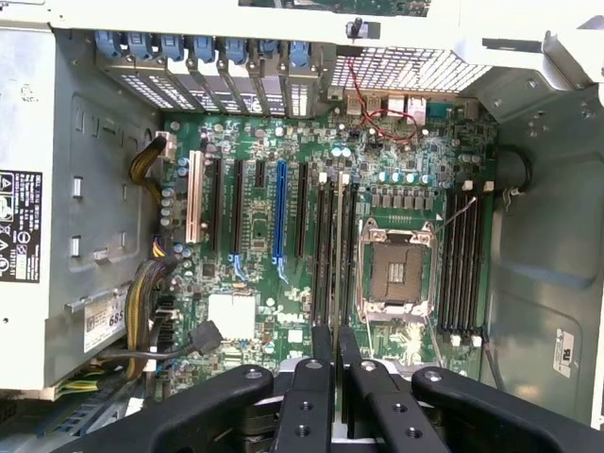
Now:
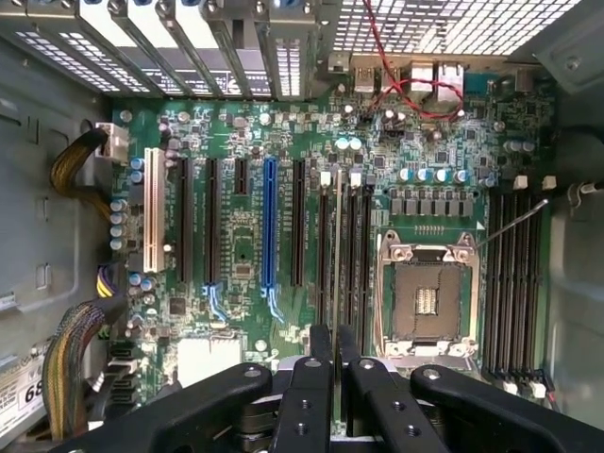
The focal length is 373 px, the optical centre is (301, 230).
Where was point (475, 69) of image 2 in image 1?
[435, 100]
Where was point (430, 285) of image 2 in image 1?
[399, 260]
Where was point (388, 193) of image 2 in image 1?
[369, 190]
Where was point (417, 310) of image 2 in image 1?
[389, 279]
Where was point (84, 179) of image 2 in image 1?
[144, 172]
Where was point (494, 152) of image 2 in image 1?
[451, 162]
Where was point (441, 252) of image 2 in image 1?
[408, 236]
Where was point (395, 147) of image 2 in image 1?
[376, 156]
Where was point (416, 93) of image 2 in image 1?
[392, 117]
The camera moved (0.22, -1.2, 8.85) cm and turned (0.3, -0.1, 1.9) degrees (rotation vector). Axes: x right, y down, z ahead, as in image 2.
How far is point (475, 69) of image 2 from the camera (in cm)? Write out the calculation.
Same point in image 1: (435, 100)
Lens distortion: small
Without the rotation = (435, 100) rotated by (-0.3, 0.1, -1.9) degrees = (431, 98)
Disparity in x = 431 − 475 = -44 px
Pixels from centre = 431 − 301 = 130 px
Depth = (focal length × move right − pixels from centre × move ahead) ÷ disparity = (373 × 0.22 − 130 × 8.85) ÷ (-44) = (82.06 − 1150.5) ÷ (-44) = -1068.44 ÷ (-44) = 24.3 cm
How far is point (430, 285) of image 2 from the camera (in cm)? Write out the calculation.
Same point in image 1: (399, 260)
Lens distortion: small
Without the rotation = (399, 260) rotated by (-0.3, 0.1, -1.9) degrees = (401, 259)
Disparity in x = 401 − 430 = -29 px
Pixels from centre = 401 − 301 = 100 px
Depth = (focal length × move right − pixels from centre × move ahead) ÷ disparity = (373 × 0.22 − 100 × 8.85) ÷ (-29) = (82.06 − 885) ÷ (-29) = -802.94 ÷ (-29) = 27.7 cm
